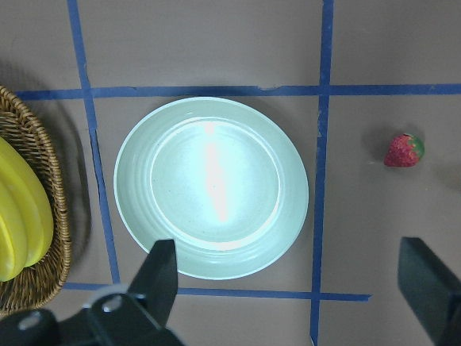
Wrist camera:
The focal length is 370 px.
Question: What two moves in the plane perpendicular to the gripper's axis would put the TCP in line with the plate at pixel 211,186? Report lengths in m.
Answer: left by 0.067 / down by 0.038

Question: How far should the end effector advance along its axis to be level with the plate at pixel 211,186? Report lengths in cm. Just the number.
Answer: 22.3

